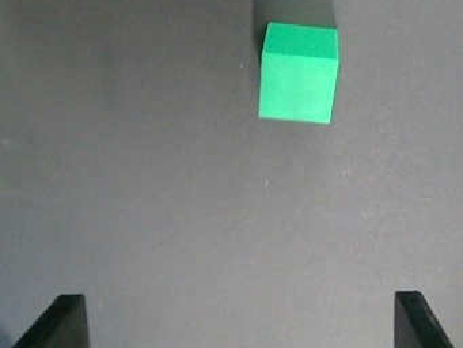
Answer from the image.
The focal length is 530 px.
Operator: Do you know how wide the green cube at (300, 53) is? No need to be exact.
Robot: 3 cm, roughly.
